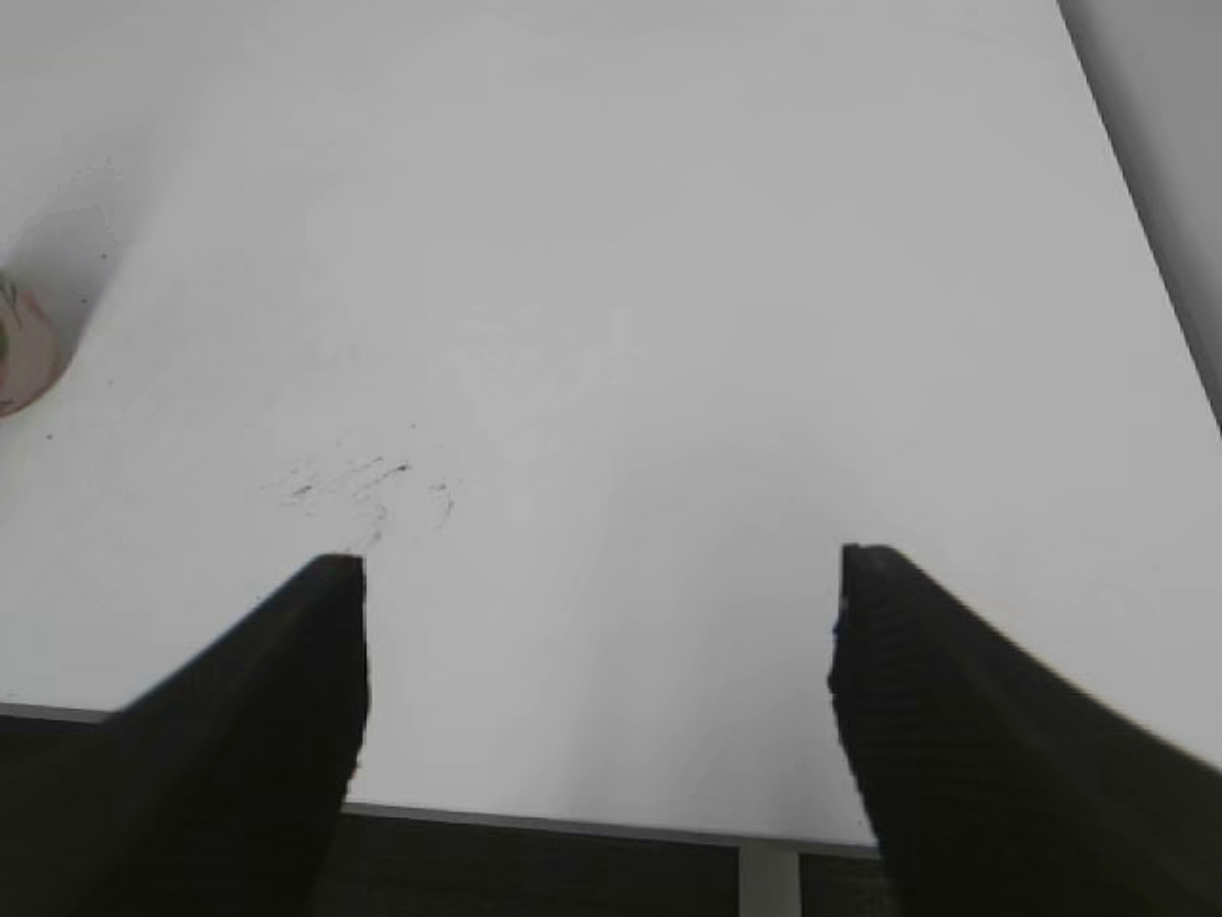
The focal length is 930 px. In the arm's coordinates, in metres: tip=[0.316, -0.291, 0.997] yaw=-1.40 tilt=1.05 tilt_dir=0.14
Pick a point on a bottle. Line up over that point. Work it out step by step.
Bottle: pixel (31, 363)
Spot straight below the gripper: (568, 912)
Gap right in the picture ≈ -0.242 m
Gap up in the picture ≈ 0.223 m
Picture right, in the arm's axes = (cos(yaw), sin(yaw)) = (cos(-1.40), sin(-1.40)) = (0.170, -0.985)
Picture up, in the arm's axes = (-sin(yaw), cos(yaw)) = (0.985, 0.170)
Move = gap right * picture right + gap up * picture up = -0.242 * (0.170, -0.985) + 0.223 * (0.985, 0.170) = (0.179, 0.276) m
New position = tip + move = (0.316, -0.291) + (0.179, 0.276) = (0.495, -0.015) m
Length of the move = sqrt(0.179^2 + 0.276^2) = 0.329 m
Already lined up (within 0.02 m)? 0.329 >= 0.02, so no
